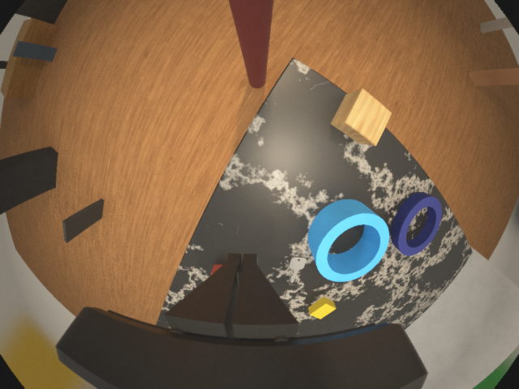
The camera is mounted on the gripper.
[request] Determine the left-right offset of the roll of tape at pixel x=355, y=256 from the fingertips.
A. left: 15.2 cm
B. right: 15.2 cm
[reply] B
[request] Say whether the arm needs to shift left or right to align with the block at pixel x=321, y=308.
A. left
B. right
[reply] B
[request] According to the camera on the gripper, do we move up or down to point at the block at pixel x=321, y=308?
A. down
B. up
[reply] A
[request] Wrist camera view: which way, up or down, to aim the gripper at the roll of tape at pixel x=355, y=256?
A. up
B. down
[reply] B
[request] where's the key from the tool tip, lateral vertical and depth
A. left: 6.6 cm, down: 11.1 cm, forward: 12.8 cm
B. left: 6.6 cm, up: 11.1 cm, forward: 12.8 cm
C. right: 6.6 cm, down: 11.1 cm, forward: 12.8 cm
D. right: 6.6 cm, up: 11.1 cm, forward: 12.8 cm
[reply] C
[request] How far is the cube at pixel x=362, y=117 displaced sideways from the gripper fingers?
A. right: 11.4 cm
B. left: 11.4 cm
[reply] A
